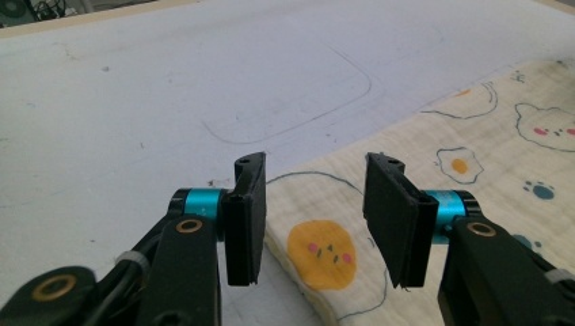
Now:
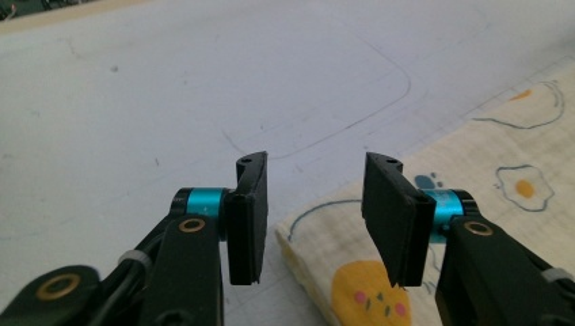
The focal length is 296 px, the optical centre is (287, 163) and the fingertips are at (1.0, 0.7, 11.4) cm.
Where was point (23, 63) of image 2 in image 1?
[21, 63]
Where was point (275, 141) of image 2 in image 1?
[249, 130]
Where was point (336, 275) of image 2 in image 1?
[293, 229]
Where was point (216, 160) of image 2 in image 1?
[195, 144]
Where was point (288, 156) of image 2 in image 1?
[259, 141]
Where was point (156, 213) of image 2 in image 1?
[140, 187]
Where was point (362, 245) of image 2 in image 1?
[317, 208]
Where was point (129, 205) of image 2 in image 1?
[115, 180]
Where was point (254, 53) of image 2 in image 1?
[234, 57]
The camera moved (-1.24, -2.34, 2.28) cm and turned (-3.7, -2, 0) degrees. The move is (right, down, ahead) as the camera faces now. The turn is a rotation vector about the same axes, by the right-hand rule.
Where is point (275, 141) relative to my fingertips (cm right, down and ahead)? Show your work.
In image 1: (249, 130)
Lens distortion: small
With the camera's turn undone = (249, 130) rotated by (3.7, 2, 0) degrees = (259, 111)
Parallax in y = 111 - 141 = -30 px
Pixels from centre = 111 - 163 = -52 px
Depth = (focal length · move down - pixels from centre · move ahead) / parallax = (296 · (-2.34) - (-52) · 2.28) / (-30) = (-692.64 - (-118.56)) / (-30) = -574.08 / (-30) = 19.1 cm
Right of the camera = (x - centre x) · depth / focal length = (275 - 287) · 19.1 / 296 = -0.8 cm
Down from the camera = (y - centre y) · depth / focal length = (141 - 163) · 19.1 / 296 = -1.4 cm
Offset = (right, down, depth) - fingertips = (-0.8, -1.4, 19.1) - (1.0, 0.7, 11.4) = (-1.8, -2.1, 7.7) cm
Would closing now pinch that exact spot? no
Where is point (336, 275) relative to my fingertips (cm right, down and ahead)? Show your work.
In image 1: (293, 229)
Lens distortion: small
With the camera's turn undone = (293, 229) rotated by (3.7, 2, 0) degrees = (303, 209)
Parallax in y = 209 - 275 = -66 px
Pixels from centre = 209 - 163 = 46 px
Depth = (focal length · move down - pixels from centre · move ahead) / parallax = (296 · (-2.34) - 46 · 2.28) / (-66) = (-692.64 - 104.88) / (-66) = -797.52 / (-66) = 12.1 cm
Right of the camera = (x - centre x) · depth / focal length = (336 - 287) · 12.1 / 296 = 2.0 cm
Down from the camera = (y - centre y) · depth / focal length = (275 - 163) · 12.1 / 296 = 4.6 cm
Offset = (right, down, depth) - fingertips = (2.0, 4.6, 12.1) - (1.0, 0.7, 11.4) = (1.0, 3.9, 0.7) cm
Would closing now pinch that exact spot? no
